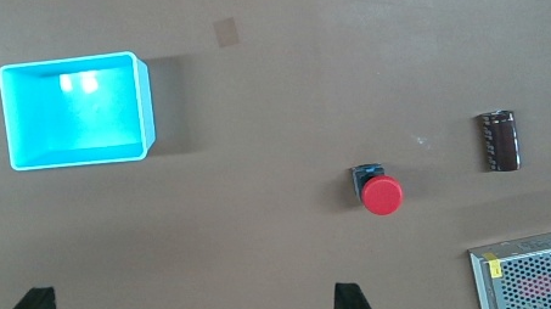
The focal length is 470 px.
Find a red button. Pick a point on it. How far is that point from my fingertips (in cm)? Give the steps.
Where the fingertips would meet: pixel (198, 296), depth ≈ 16.4 cm
Red button: pixel (382, 192), depth ≈ 45.3 cm
Ahead = object depth − fingertip depth = 45.3 − 16.4 = 28.9 cm
Right of the fingertips ≈ 15.9 cm
Down from the fingertips ≈ 0.9 cm
Distance = √(ahead² + right² + down²) = √(28.9² + 15.9² + 0.9²) = 33.0 cm
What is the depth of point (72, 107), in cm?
54.5
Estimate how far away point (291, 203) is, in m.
0.534
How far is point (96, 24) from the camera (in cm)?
53.7
